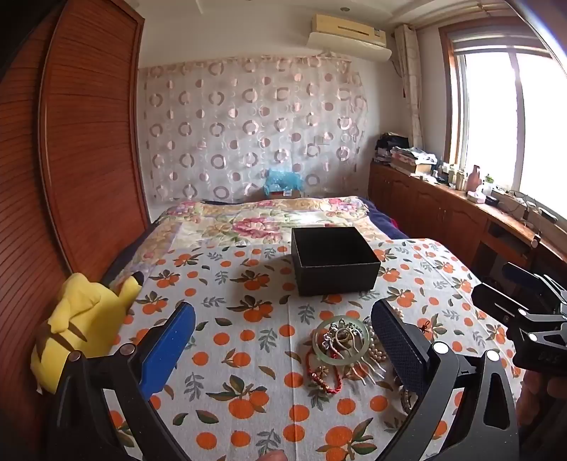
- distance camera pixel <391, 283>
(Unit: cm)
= 35.3
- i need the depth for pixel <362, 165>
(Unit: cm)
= 217.1
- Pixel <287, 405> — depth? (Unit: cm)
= 18.0
